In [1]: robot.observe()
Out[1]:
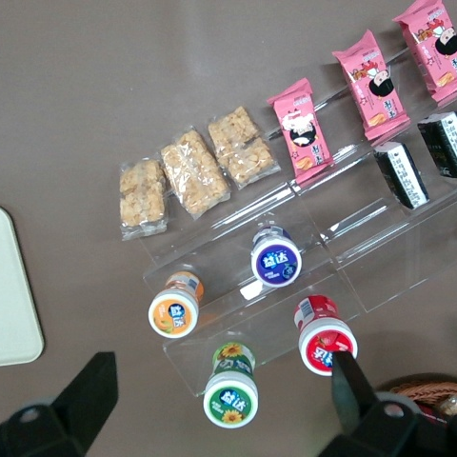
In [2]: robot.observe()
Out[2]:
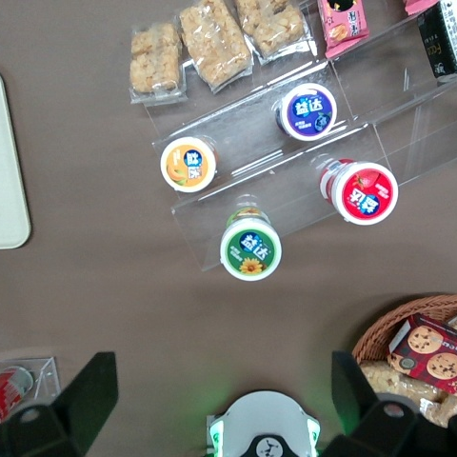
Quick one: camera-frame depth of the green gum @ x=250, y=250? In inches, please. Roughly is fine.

13

